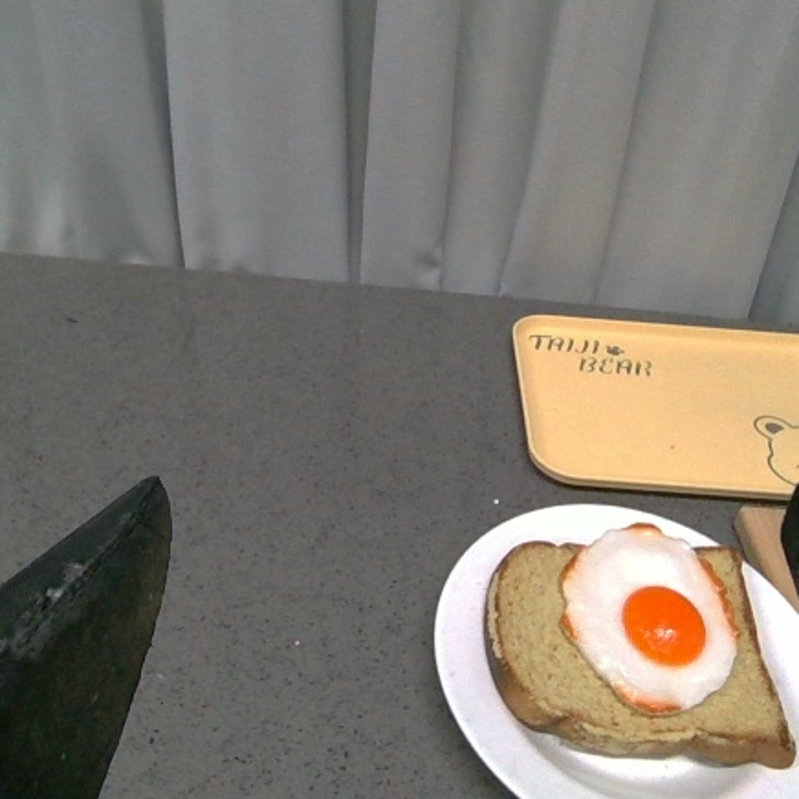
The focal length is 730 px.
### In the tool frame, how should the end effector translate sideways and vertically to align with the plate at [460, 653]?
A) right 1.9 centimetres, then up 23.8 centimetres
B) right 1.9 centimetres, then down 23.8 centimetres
B

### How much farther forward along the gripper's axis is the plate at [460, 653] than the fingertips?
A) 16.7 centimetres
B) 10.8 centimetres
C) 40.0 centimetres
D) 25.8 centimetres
A

